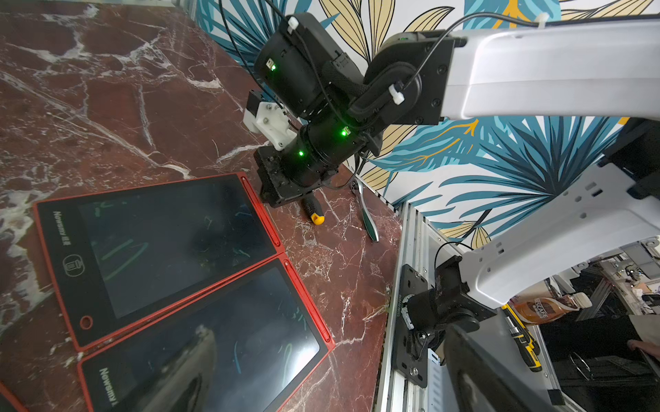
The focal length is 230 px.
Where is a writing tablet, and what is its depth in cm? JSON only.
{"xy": [141, 248], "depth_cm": 25.3}
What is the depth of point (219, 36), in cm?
58.4
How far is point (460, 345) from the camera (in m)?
0.08
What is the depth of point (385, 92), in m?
0.19
